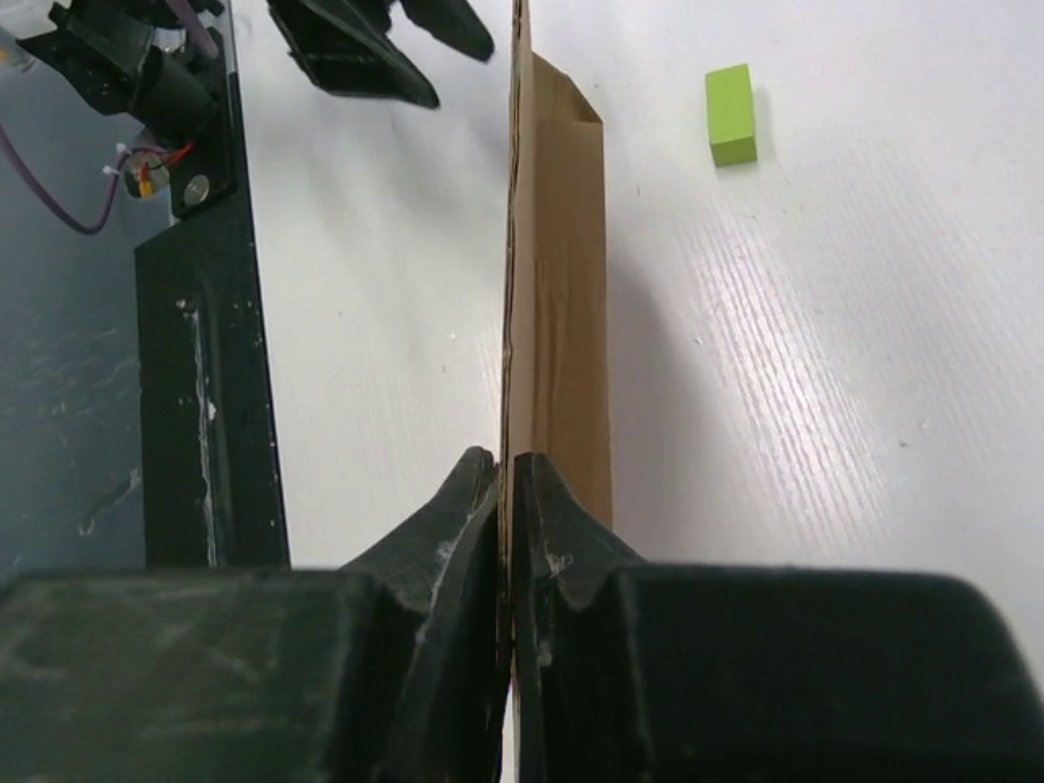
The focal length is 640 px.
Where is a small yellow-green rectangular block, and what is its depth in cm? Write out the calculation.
Location: (729, 97)
Opposite edges: (727, 68), (734, 163)
Span in the image = √((734 − 727)² + (163 − 68)²) = 95 px
True span ≈ 5.5 cm
Depth = focal length × true span / span in the image = 640 × 5.5 / 95 = 37.1 cm
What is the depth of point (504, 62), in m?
0.47
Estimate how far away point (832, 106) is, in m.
0.37
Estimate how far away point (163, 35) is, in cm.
61.6
